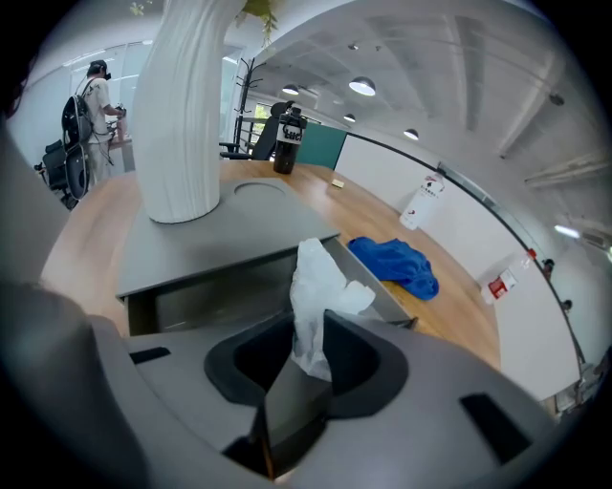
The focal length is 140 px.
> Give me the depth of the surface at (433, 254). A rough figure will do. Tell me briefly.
34 cm, roughly.
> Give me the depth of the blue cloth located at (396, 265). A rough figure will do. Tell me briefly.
21 cm, roughly.
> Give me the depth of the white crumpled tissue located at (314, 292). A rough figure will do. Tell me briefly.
11 cm, roughly.
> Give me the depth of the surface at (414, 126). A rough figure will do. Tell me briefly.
342 cm, roughly.
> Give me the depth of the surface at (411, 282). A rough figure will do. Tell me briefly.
20 cm, roughly.
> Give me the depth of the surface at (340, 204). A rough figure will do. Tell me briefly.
39 cm, roughly.
